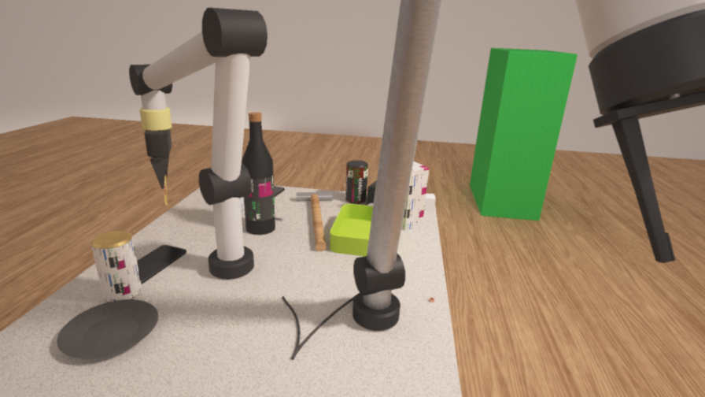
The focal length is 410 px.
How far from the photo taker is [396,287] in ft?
2.343

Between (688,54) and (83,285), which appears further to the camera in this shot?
(83,285)

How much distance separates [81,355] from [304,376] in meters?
0.341

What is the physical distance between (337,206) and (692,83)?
3.420ft

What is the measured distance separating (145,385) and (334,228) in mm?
526

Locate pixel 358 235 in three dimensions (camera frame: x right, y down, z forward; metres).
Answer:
(0.015, 0.094, 1.059)

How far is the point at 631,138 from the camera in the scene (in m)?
0.245

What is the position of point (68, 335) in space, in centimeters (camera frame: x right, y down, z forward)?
(-46.2, 22.3, 67.0)

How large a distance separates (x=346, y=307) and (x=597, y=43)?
0.632 meters

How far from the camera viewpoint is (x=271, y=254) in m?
0.959

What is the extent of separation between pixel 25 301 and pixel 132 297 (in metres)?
1.770

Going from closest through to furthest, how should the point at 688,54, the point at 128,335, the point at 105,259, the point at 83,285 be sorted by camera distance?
the point at 688,54 → the point at 128,335 → the point at 105,259 → the point at 83,285

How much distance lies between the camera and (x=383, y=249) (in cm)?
67.1

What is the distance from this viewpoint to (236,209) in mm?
827

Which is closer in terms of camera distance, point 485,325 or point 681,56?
point 681,56

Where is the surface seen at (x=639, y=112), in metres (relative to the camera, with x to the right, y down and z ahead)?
(0.166, -0.050, 0.238)

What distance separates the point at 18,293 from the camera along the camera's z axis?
2092mm

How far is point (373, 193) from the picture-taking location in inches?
47.95

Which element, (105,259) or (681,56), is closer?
(681,56)

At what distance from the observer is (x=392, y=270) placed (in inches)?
27.62

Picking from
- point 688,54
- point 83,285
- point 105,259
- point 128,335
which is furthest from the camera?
point 83,285

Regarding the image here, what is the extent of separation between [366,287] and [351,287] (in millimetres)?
160

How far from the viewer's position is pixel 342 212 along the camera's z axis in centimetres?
112.6
